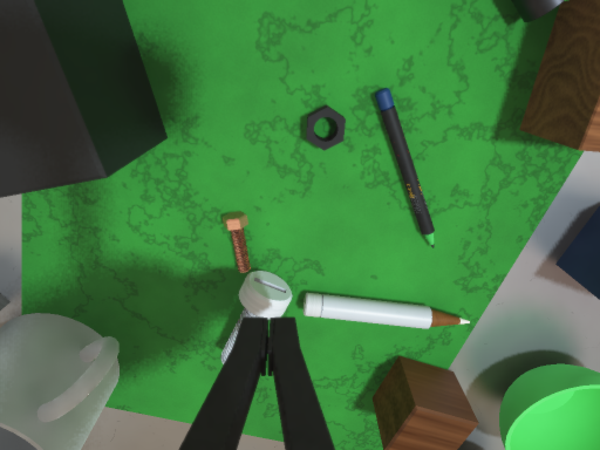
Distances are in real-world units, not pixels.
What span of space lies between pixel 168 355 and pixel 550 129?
0.269 metres

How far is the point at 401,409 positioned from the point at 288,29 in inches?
9.19

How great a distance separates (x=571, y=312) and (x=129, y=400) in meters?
0.324

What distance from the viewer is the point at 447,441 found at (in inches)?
9.49

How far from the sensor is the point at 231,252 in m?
0.234

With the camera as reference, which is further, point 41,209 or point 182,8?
point 41,209

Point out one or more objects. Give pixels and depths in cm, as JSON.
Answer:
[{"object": "mug", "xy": [45, 373], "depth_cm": 21.7}, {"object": "nut", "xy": [332, 138], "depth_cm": 19.6}, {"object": "marker", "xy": [376, 312], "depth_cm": 23.7}, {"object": "bolt", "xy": [238, 238], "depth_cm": 21.9}, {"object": "pen", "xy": [404, 162], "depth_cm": 20.3}, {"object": "block", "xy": [70, 94], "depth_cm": 12.6}]

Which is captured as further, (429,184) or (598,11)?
(429,184)

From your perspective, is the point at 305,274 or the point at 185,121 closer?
the point at 185,121

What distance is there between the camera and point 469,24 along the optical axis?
7.19 inches

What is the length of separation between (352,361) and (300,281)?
0.078 meters

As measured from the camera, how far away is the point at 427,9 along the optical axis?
180 millimetres

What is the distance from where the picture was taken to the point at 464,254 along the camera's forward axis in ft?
0.773

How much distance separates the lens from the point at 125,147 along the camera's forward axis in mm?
156

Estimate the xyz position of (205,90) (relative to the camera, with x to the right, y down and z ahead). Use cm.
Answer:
(-4.9, -6.9, 19.4)

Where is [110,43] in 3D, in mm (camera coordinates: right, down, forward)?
(-79, -76, 158)

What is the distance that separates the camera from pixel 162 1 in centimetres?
17.8

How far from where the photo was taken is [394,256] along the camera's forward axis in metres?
0.236
